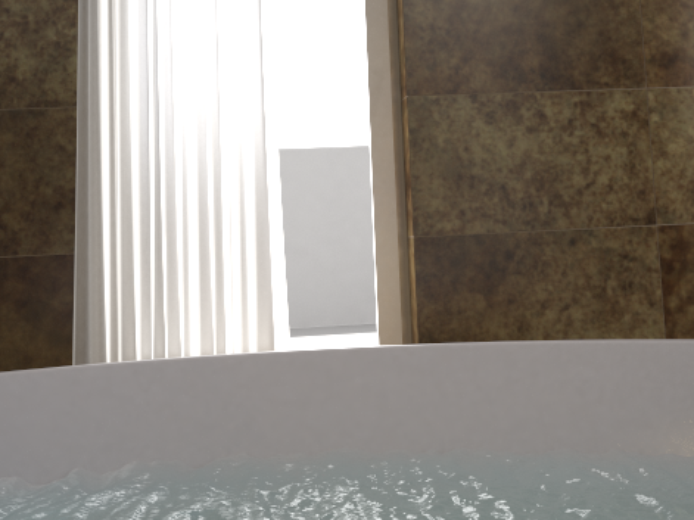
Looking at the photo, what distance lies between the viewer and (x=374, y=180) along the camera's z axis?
10.9 ft

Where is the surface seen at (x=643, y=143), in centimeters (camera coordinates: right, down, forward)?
(77, -30, 328)

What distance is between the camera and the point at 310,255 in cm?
580

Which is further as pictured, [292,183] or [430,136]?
[292,183]

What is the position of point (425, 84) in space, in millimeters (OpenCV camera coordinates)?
(199, -446, 3234)

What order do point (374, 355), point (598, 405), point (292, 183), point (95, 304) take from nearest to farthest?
point (598, 405) < point (374, 355) < point (95, 304) < point (292, 183)

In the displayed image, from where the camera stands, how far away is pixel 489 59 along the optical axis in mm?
3248

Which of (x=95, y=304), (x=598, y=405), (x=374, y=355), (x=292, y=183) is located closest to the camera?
(x=598, y=405)

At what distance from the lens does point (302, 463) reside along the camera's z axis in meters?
1.73

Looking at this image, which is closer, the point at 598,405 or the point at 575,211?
the point at 598,405

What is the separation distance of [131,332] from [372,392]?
1.41 m

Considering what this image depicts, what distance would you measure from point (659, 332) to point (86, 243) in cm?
145

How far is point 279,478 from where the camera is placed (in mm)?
1660

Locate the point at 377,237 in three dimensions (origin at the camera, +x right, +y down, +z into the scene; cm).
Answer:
(8, -6, 333)

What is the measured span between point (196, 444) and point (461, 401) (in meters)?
0.36

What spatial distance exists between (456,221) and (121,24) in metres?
0.97

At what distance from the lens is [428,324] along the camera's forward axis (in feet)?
10.6

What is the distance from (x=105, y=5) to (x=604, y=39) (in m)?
1.29

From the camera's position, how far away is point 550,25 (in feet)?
10.7

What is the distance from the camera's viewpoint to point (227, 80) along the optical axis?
3.17 m

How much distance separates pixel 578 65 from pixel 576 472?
1893 mm

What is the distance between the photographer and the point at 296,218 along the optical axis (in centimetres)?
579
